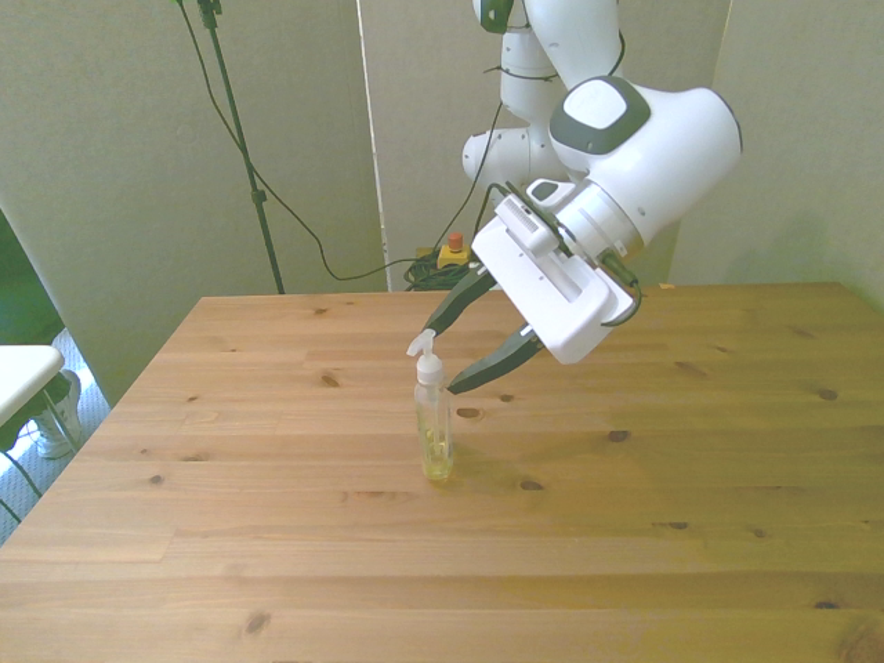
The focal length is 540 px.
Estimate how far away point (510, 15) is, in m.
0.788
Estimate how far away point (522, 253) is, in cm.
53.7
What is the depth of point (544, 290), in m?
0.494
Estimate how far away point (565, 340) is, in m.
0.453
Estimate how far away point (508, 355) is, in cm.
50.1
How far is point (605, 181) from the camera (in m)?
0.483
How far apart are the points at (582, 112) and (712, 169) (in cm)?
12.8
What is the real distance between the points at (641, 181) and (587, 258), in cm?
7.9
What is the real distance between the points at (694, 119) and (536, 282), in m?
0.190
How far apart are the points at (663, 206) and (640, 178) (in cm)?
3.3
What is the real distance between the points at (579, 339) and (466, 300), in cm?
15.4
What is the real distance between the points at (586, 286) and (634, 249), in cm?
6.9
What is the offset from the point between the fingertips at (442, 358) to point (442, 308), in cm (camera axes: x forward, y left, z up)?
2.2, 0.0, 5.2
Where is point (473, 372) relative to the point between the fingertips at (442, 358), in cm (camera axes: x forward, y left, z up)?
-4.9, -2.8, -1.1
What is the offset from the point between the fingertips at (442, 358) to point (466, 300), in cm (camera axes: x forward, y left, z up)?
1.7, -2.5, 6.1
